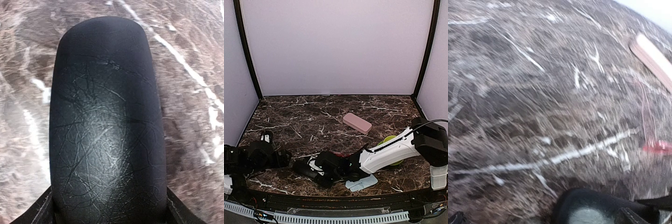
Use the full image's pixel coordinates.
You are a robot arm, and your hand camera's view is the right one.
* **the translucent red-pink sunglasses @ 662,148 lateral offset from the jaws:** 22.1 centimeters to the right
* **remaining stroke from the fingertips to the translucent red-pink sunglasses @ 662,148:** 17.5 centimeters
